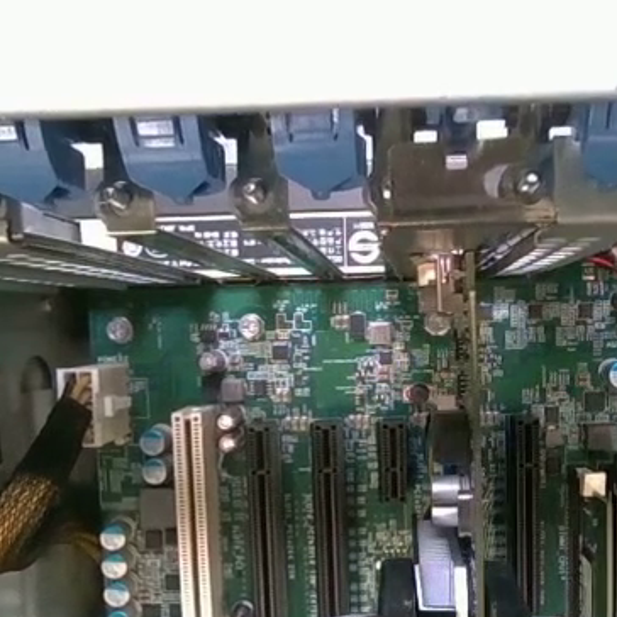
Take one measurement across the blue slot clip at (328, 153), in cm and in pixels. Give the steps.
True span: about 1.2 cm
Edge pixels: (276, 158), (365, 150)
Span in pixels = sqrt((365 - 276)^2 + (158 - 150)^2) = 89 px
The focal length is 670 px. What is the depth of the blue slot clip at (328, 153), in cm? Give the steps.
Depth = focal length * true span / span in pixels = 670 * 1.2 / 89 = 9.0 cm
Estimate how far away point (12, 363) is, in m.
0.182
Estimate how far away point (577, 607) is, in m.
0.215
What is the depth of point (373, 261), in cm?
19.1
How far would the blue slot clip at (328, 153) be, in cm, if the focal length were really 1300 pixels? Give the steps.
Depth = focal length * true span / span in pixels = 1300 * 1.2 / 89 = 17.5 cm
